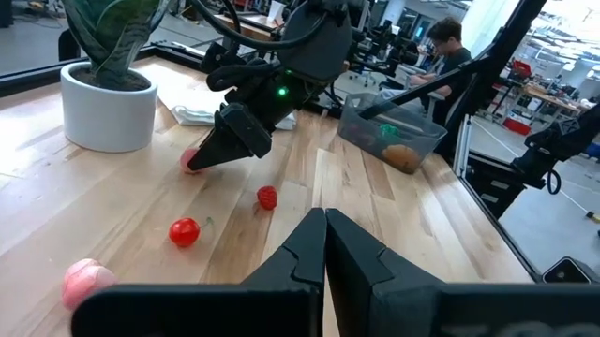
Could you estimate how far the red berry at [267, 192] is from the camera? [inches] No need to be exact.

14 in

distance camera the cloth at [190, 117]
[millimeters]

468 mm

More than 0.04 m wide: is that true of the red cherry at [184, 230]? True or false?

false

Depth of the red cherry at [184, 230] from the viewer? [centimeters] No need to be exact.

26 cm

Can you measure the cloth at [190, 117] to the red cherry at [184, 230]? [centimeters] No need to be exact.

26 cm

